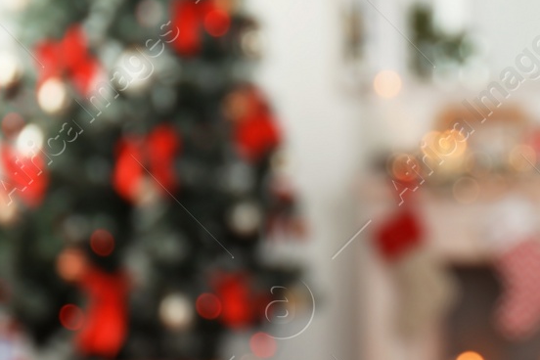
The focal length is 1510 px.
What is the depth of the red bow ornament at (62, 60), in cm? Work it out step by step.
Edge pixels: (55, 40), (83, 95)
True span ≈ 18.6 cm
Apparent span = √((83 − 55)² + (95 − 40)²) = 62 px
Distance from the camera = focal length × true span ÷ apparent span = 1510 × 18.6 ÷ 62 = 453.0 cm
